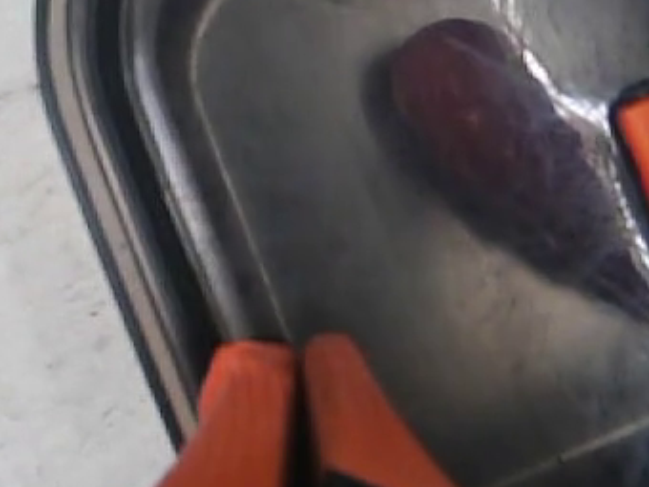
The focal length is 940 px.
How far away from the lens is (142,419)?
17.6 centimetres

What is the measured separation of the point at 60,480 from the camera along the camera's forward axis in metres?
0.175

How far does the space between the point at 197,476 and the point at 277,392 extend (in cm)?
1.7

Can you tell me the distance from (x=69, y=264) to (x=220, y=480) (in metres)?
0.095

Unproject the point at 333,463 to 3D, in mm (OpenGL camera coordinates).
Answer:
(1, -20, -89)

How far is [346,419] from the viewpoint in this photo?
96 millimetres

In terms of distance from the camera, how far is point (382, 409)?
99 mm

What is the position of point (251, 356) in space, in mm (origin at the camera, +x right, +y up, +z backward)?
(-9, -13, -110)

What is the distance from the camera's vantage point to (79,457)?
0.175m

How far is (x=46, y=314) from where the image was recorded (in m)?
0.171

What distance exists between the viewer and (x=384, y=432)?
0.094 m

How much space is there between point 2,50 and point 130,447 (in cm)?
7.6

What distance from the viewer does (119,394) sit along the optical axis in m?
0.175

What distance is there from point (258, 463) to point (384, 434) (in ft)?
0.044

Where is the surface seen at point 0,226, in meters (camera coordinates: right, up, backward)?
(-0.058, 0.003, -0.168)

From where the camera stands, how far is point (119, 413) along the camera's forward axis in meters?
0.175
